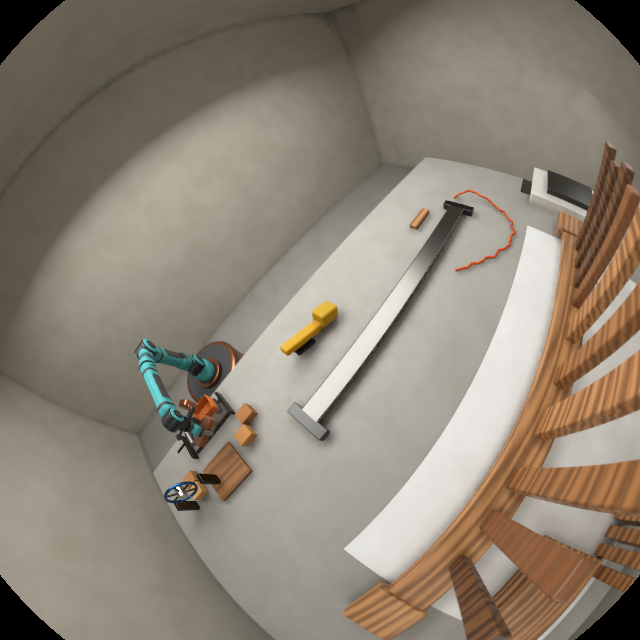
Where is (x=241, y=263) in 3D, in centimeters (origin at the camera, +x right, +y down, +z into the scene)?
(-90.7, -65.2, 270.1)

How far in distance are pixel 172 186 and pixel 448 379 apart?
2547 millimetres

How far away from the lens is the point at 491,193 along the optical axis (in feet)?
4.648

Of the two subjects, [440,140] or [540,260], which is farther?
[440,140]

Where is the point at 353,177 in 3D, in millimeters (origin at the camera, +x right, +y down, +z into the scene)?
(515, -2190, 3335)

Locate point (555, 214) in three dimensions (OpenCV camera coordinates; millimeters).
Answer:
(1743, -781, 1105)

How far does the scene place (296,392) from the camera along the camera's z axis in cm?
118.5

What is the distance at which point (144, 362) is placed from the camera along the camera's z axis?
40.41 inches

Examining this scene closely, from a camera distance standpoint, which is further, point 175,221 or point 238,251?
point 238,251

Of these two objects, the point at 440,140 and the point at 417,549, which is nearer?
the point at 417,549

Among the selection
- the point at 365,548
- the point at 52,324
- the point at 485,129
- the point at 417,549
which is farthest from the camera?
the point at 485,129

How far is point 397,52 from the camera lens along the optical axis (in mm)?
1679

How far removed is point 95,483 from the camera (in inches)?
47.98

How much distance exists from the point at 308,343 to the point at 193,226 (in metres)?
1.785

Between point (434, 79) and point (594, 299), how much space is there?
3227 mm

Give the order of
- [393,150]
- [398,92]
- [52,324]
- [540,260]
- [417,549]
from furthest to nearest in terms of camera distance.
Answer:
[393,150] > [398,92] > [52,324] > [540,260] > [417,549]

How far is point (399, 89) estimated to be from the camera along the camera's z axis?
2.209m

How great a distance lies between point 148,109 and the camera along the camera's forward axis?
1184 millimetres

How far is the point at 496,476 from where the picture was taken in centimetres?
61.0

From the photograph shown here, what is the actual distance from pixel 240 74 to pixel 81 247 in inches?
88.39

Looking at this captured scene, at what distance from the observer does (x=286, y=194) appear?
106.17 inches

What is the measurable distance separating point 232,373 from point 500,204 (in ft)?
7.184

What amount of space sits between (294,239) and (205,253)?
1222 millimetres
